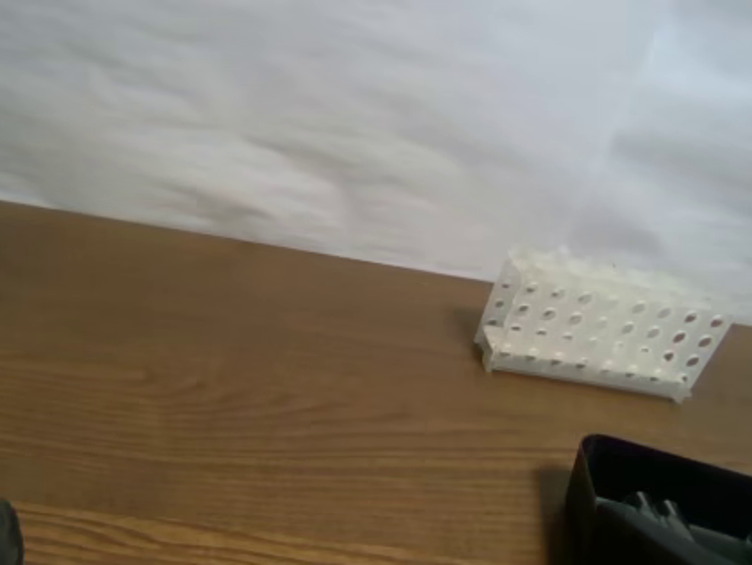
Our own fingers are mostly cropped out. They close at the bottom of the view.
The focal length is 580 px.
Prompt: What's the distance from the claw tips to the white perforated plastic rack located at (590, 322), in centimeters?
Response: about 43.7 cm

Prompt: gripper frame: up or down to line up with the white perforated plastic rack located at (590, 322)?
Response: down

